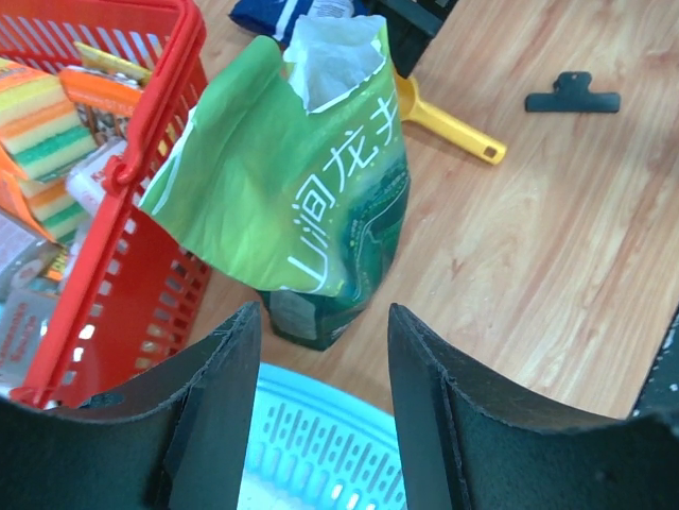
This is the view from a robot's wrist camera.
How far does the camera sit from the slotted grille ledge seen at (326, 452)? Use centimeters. 34.6 cm.
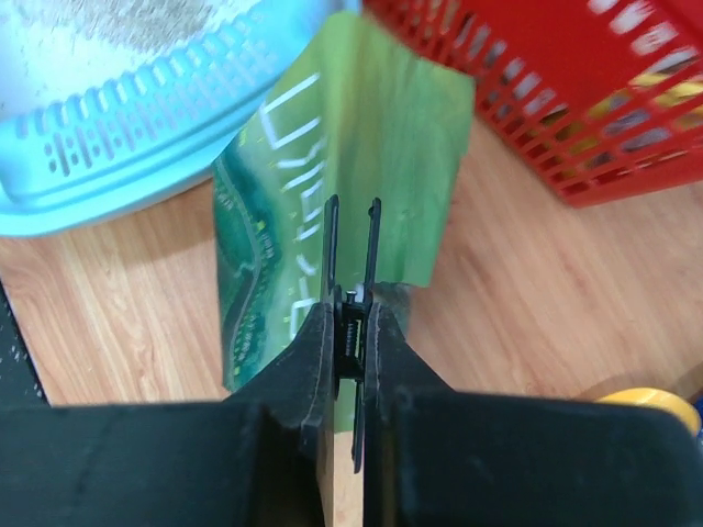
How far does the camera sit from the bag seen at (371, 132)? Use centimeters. 22.6 cm.
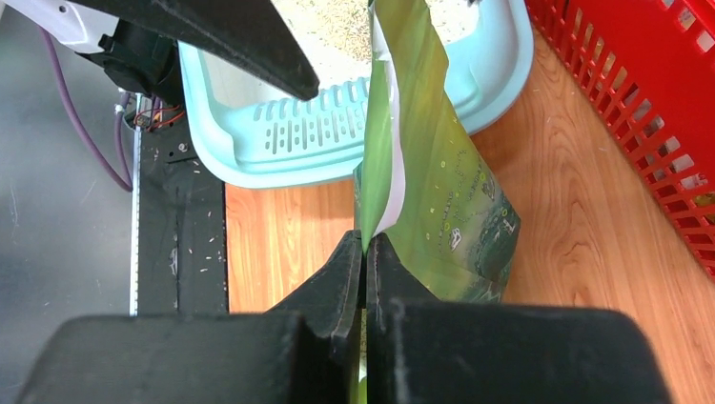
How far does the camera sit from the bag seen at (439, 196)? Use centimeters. 19.8 cm.
